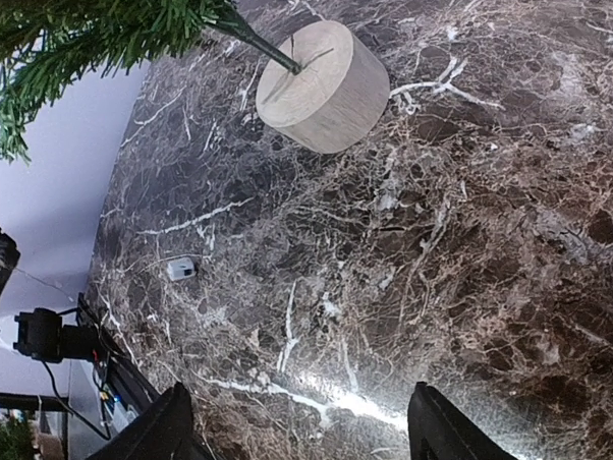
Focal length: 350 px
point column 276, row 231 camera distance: 28.6 cm
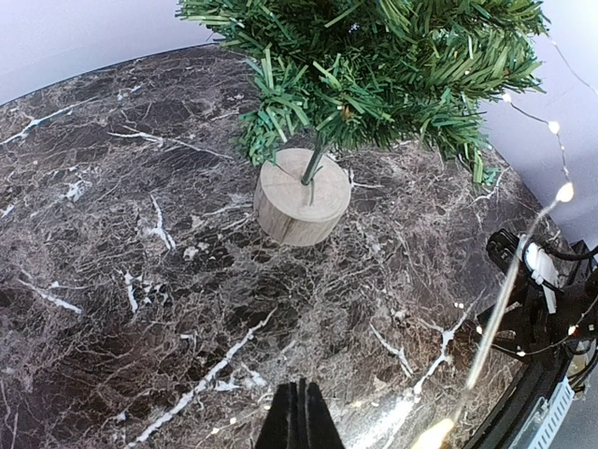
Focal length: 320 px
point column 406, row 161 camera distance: 45.0 cm
